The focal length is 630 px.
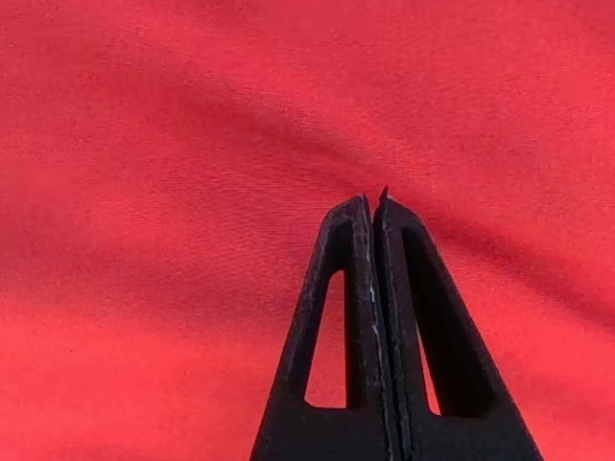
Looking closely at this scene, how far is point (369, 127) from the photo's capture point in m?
0.15

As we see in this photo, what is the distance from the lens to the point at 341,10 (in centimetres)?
14.3

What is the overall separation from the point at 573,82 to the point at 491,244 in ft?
0.14

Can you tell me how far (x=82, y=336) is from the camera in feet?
0.49

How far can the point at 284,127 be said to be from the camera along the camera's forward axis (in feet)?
0.48

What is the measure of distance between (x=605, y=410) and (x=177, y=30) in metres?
0.15

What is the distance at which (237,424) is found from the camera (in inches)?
6.48

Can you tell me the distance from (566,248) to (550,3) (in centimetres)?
6.0

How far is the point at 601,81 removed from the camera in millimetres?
152

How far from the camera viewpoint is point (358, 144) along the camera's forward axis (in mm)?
149

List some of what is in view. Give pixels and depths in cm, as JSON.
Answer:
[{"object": "red cloth", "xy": [83, 176], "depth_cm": 14.5}]

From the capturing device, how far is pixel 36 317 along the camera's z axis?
14.8cm

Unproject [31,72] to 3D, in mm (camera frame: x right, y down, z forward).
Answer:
(-62, -35, 141)

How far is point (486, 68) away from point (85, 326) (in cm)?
11.4

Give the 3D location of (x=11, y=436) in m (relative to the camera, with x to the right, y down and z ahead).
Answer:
(-0.074, 0.051, 0.155)
